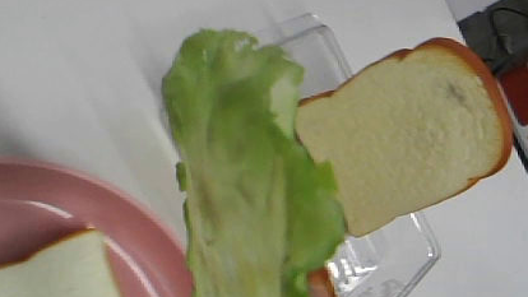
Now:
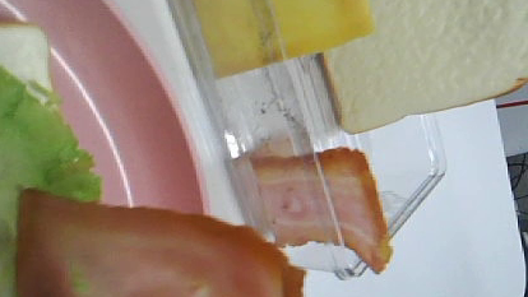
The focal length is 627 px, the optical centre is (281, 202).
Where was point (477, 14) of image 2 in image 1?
[426, 137]
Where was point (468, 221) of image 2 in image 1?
[510, 284]
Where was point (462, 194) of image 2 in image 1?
[498, 261]
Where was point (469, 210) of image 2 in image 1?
[510, 274]
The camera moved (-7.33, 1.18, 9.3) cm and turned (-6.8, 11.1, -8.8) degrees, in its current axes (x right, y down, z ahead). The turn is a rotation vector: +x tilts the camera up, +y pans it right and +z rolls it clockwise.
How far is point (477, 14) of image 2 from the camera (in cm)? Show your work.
Match in image 1: (426, 137)
Lens distortion: small
Without the rotation = (426, 137) rotated by (6.8, -11.1, 8.8) degrees = (318, 77)
Disparity in x = 318 − 477 = -159 px
Pixels from centre = 318 − 281 = 37 px
Depth = (focal length × move right − pixels from centre × move ahead) / disparity = (627 × (-7.33) − 37 × 9.3) / (-159) = (-4595.91 − 344.1) / (-159) = -4940.01 / (-159) = 31.1 cm
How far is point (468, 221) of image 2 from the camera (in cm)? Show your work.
Match in image 1: (510, 284)
Lens distortion: small
Without the rotation = (510, 284) rotated by (6.8, -11.1, 8.8) degrees = (370, 230)
Disparity in x = 370 − 468 = -98 px
Pixels from centre = 370 − 281 = 89 px
Depth = (focal length × move right − pixels from centre × move ahead) / disparity = (627 × (-7.33) − 89 × 9.3) / (-98) = (-4595.91 − 827.7) / (-98) = -5423.61 / (-98) = 55.3 cm
